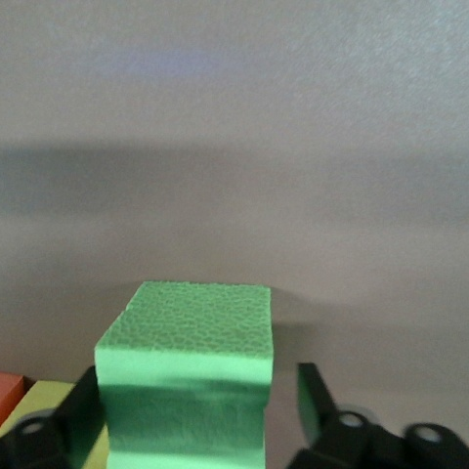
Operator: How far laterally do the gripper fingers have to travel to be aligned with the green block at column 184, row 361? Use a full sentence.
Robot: Compared with the fingertips, the green block at column 184, row 361 sits off to the side by 0.4 cm left.
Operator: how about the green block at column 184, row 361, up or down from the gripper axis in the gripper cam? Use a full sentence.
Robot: To be aimed dead at the green block at column 184, row 361, I should move in my camera view up.
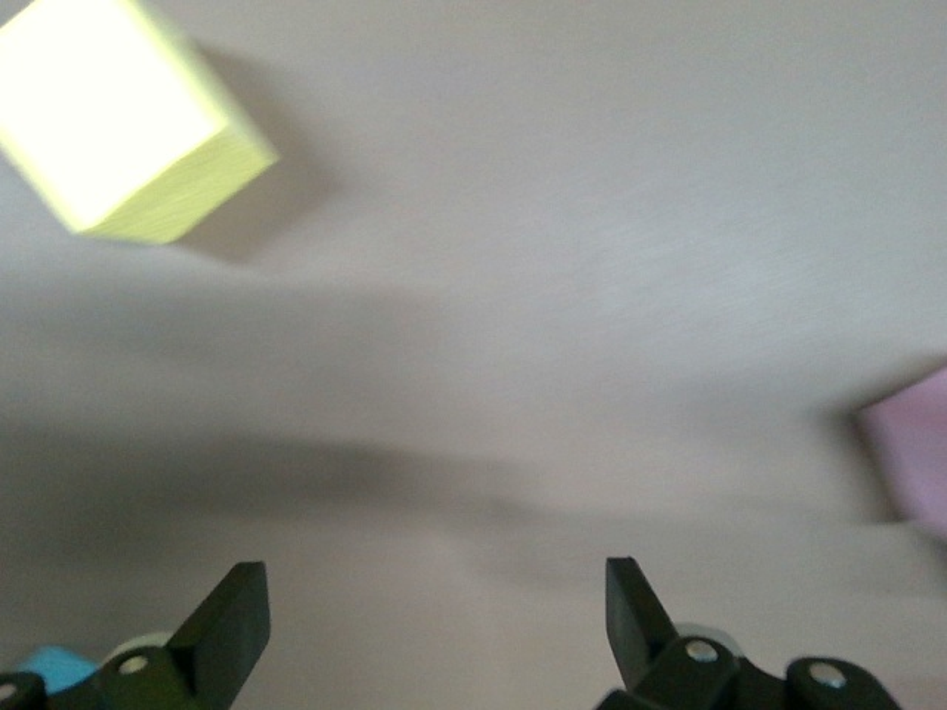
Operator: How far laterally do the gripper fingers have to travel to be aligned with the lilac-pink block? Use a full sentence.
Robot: Compared with the fingertips, the lilac-pink block sits off to the side by 21.7 cm right.
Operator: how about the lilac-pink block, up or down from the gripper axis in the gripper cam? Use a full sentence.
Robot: To be aimed dead at the lilac-pink block, I should move in my camera view up.
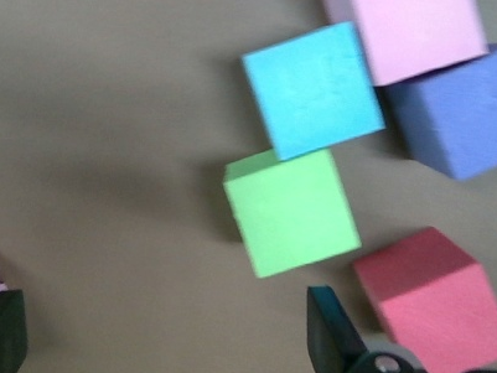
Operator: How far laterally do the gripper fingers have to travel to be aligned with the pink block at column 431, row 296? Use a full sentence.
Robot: Compared with the fingertips, the pink block at column 431, row 296 sits off to the side by 14.4 cm right.
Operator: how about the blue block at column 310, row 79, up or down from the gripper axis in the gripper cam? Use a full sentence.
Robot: To be aimed dead at the blue block at column 310, row 79, I should move in my camera view up.
